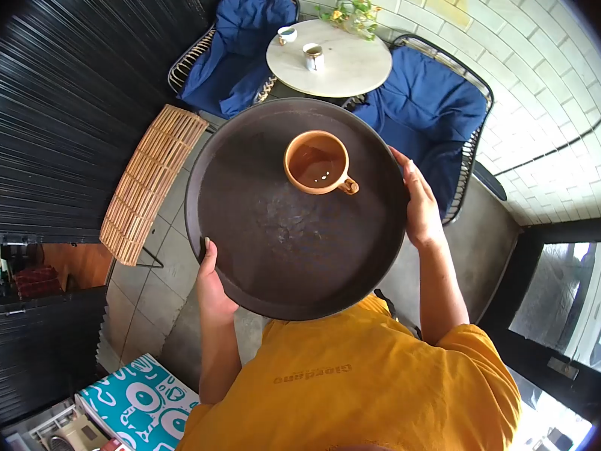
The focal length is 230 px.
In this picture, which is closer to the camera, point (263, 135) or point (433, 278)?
point (433, 278)

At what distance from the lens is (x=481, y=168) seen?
1.190 meters

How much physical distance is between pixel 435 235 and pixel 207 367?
41.7 centimetres

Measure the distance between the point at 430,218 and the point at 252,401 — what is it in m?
0.313

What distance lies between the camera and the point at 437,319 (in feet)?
1.015

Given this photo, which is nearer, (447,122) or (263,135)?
(263,135)

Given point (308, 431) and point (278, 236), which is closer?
point (308, 431)

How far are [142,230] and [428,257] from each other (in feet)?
4.499

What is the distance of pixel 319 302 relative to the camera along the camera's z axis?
0.352 m

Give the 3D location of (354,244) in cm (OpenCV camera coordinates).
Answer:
(8.2, 2.8, 34.2)

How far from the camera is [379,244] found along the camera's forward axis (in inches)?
13.23

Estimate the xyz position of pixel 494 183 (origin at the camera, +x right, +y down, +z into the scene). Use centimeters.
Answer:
(138.8, -31.1, 119.1)

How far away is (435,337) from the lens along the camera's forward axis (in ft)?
1.036

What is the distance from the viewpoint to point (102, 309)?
150.0cm

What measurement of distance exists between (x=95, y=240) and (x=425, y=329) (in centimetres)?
189.4

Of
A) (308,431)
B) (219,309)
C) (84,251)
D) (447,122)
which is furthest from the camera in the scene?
(84,251)

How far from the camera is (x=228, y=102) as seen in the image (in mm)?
1019

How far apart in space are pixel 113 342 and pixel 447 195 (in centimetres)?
276.9

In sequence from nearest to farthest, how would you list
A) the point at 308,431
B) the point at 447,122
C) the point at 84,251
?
the point at 308,431 → the point at 447,122 → the point at 84,251

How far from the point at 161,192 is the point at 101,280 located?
4.309ft

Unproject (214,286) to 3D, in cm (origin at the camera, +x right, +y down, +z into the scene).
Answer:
(-13.4, 9.4, 33.4)

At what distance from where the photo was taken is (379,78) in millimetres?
741

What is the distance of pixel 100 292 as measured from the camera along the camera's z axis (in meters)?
1.516
